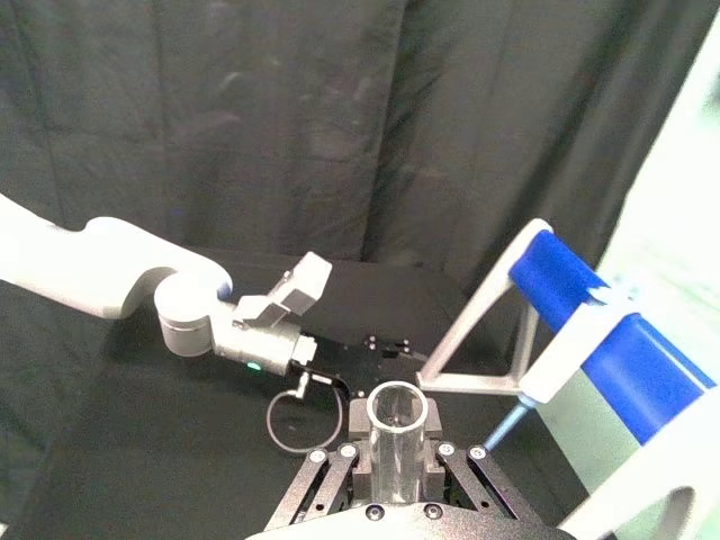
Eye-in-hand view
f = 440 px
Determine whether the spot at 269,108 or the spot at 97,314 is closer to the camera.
spot at 97,314
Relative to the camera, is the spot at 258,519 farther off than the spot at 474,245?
No.
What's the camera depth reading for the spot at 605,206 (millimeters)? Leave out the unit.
853
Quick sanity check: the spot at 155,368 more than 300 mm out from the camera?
Yes.
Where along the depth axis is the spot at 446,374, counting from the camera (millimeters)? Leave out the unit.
655
